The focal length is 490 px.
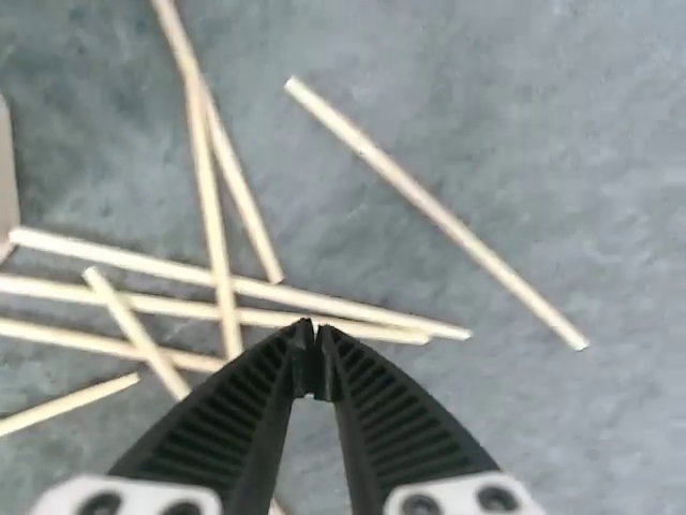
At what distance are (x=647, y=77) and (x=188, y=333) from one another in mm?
263

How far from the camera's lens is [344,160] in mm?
214

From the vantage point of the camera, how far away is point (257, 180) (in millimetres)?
203

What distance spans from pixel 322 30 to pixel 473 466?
0.610ft

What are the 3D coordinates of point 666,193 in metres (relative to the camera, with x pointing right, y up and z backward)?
(0.176, 0.031, -0.262)

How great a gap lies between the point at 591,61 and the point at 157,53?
0.207 meters

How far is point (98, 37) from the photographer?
18.7cm

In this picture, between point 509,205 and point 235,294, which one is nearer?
point 235,294

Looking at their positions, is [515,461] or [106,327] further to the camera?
[515,461]

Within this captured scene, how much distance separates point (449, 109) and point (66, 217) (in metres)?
0.169

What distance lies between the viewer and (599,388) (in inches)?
10.01

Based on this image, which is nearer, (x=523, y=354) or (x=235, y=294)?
(x=235, y=294)

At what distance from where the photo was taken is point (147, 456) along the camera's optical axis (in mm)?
81

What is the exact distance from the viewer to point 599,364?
25.3 centimetres

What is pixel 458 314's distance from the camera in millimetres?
231

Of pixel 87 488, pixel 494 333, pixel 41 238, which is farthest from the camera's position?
pixel 494 333

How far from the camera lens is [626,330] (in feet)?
0.845

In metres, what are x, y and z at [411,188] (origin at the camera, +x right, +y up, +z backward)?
(0.034, 0.029, -0.221)

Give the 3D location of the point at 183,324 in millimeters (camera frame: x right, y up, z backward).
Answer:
(-62, -30, -196)

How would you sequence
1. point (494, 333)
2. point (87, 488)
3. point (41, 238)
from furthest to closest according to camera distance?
point (494, 333) > point (41, 238) > point (87, 488)

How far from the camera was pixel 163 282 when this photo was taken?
194 mm
